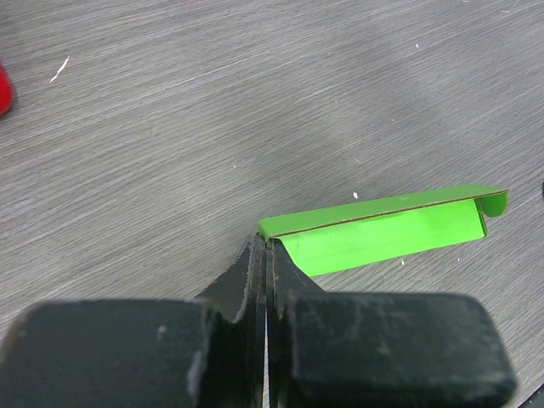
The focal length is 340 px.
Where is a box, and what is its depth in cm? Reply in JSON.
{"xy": [382, 231], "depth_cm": 16.6}
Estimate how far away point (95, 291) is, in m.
0.20
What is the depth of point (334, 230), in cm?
16.0
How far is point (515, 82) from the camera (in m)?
0.33
